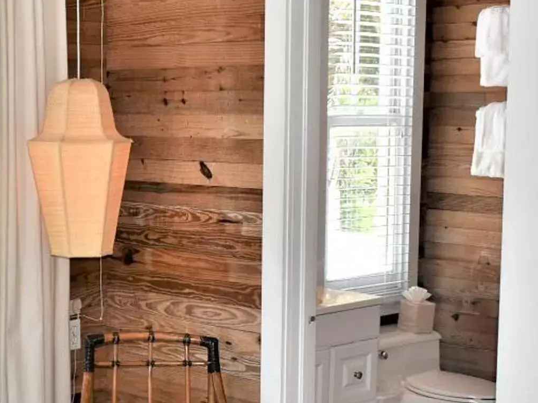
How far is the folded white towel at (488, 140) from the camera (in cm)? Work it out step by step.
Opposite edges: (490, 103), (486, 177)
True span ≈ 30.9 cm
Span in the image = √((490 - 486)² + (177 - 103)²) = 74 px
Focal length ≈ 1200 px
Depth = focal length · true span / span in the image = 1200 · 30.9 / 74 = 501.1 cm
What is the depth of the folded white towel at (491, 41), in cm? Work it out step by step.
Opposite edges: (492, 6), (490, 87)
True span ≈ 30.8 cm
Span in the image = √((492 - 490)² + (87 - 6)²) = 81 px
Depth = focal length · true span / span in the image = 1200 · 30.8 / 81 = 456.3 cm
